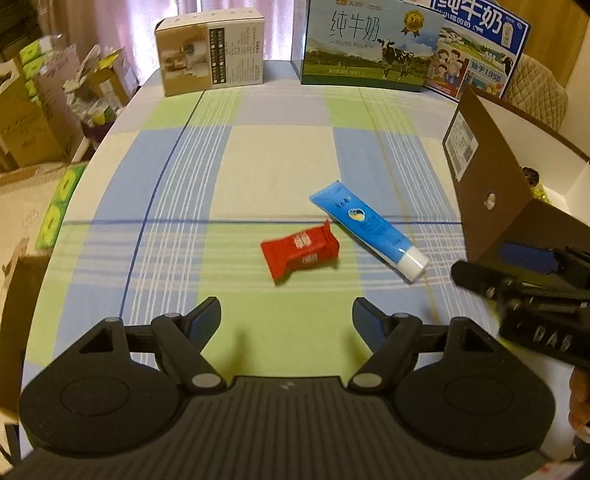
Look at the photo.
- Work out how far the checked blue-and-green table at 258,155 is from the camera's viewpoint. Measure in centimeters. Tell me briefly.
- Somewhere near 33.7 cm.
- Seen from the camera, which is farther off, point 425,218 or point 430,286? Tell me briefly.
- Farther: point 425,218
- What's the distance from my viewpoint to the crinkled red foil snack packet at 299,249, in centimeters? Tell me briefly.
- Close to 23.7 cm.
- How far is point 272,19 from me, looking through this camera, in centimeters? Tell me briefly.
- It's roughly 105.5 cm from the lens.
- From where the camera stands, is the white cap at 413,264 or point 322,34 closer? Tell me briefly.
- The white cap at 413,264 is nearer.
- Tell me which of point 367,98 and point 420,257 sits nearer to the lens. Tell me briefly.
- Point 420,257, I think.
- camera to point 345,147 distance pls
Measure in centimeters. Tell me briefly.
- 35.9 cm from the camera.
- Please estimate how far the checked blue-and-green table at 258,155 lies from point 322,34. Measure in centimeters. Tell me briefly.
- Around 26.6 cm, point to point.
